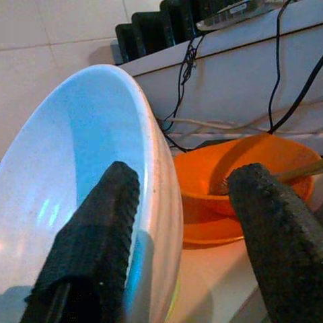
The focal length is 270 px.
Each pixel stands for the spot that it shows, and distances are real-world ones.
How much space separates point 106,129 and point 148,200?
10.3cm

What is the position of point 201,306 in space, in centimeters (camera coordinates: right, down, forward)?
(3.5, 12.7, 23.7)

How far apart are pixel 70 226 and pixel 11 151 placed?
0.495ft

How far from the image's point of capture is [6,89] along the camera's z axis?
0.66 metres

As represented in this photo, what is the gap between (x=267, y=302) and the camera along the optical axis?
2.76 inches

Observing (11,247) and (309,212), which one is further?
(11,247)

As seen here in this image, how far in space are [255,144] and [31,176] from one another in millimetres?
319

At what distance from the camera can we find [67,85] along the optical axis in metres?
0.16

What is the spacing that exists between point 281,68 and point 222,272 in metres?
0.32

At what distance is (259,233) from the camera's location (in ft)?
0.25

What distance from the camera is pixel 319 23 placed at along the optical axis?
0.35m

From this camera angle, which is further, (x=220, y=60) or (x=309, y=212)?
(x=220, y=60)

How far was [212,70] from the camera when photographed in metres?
0.52

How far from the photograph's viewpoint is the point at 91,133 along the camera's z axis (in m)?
0.18

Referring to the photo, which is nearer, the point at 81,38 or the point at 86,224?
the point at 86,224

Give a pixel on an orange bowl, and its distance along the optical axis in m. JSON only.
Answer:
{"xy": [258, 152], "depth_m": 0.398}

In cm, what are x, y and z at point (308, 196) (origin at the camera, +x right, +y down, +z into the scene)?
(17.6, 4.2, 32.0)

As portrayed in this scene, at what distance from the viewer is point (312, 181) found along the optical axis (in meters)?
0.34
